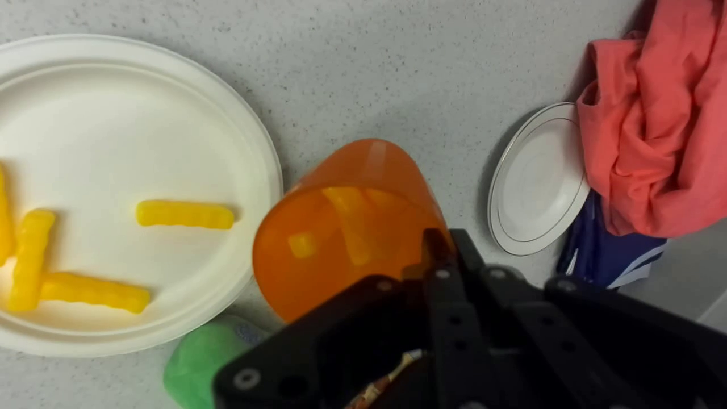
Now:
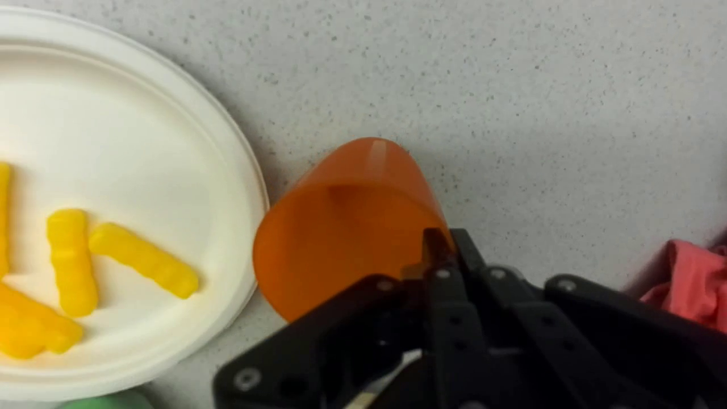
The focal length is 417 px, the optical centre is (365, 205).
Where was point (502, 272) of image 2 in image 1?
on the gripper
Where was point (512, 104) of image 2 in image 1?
out of view
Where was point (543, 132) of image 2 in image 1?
out of view
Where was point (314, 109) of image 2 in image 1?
[268, 38]
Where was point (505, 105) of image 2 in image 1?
out of view
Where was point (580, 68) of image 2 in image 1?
out of view
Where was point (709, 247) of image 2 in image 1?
[626, 37]
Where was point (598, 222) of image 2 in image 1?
[529, 49]
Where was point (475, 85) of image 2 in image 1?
out of view
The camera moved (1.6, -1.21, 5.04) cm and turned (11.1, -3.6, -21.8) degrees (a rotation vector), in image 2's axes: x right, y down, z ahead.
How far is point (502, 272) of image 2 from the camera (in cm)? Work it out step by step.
Same point in image 1: it moves with the camera, so can't triangulate
Depth ~ 12.9 cm
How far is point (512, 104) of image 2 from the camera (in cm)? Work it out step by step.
Same point in image 1: out of view, so can't triangulate
Depth ~ 25.0 cm
